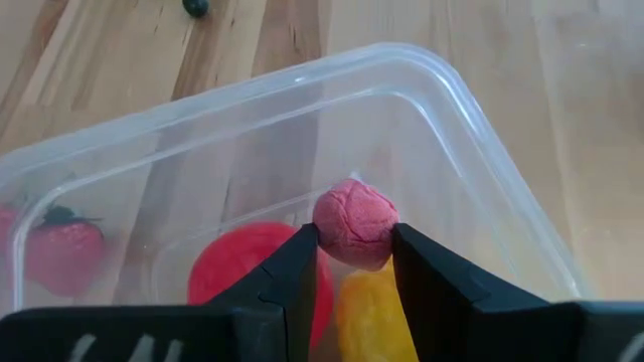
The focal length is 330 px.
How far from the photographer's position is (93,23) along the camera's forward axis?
209 millimetres

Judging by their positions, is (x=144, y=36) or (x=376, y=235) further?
(x=144, y=36)

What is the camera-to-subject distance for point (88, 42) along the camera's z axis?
20.3 centimetres

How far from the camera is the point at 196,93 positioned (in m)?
0.191

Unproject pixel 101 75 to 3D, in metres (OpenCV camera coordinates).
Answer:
(-0.137, -0.065, 0.195)

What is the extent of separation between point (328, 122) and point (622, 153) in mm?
165

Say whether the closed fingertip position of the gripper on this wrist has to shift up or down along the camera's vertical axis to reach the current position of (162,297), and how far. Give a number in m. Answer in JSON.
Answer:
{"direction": "down", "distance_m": 0.035}

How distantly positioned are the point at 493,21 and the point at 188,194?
0.217 metres

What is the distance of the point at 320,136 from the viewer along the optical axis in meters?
0.182

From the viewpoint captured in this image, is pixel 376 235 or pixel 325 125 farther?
pixel 325 125

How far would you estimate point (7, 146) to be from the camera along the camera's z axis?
0.179m

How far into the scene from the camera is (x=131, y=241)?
16.1 centimetres

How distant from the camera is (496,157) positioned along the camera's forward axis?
0.179 metres

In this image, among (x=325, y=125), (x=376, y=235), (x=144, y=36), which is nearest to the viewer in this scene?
(x=376, y=235)

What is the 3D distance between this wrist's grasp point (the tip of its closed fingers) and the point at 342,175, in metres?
0.069

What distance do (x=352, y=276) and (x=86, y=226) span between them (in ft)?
0.418

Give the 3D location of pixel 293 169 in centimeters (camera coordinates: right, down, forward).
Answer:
(-1.8, -0.7, 17.5)

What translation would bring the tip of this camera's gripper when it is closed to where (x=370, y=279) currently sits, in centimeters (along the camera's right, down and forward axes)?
(0.6, 1.8, 1.3)

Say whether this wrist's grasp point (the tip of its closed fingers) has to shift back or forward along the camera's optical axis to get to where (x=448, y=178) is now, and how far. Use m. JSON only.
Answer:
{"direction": "forward", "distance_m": 0.065}

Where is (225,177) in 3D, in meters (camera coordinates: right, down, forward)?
(-0.054, -0.003, 0.173)

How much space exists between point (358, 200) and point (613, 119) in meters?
0.180

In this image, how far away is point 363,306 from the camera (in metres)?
0.119

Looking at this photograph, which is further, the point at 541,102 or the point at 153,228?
the point at 541,102

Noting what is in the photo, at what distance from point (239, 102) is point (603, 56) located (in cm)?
22.7

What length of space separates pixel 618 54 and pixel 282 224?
0.772 feet

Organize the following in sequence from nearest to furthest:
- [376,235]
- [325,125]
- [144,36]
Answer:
[376,235] → [325,125] → [144,36]

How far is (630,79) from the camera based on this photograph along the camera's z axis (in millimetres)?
197
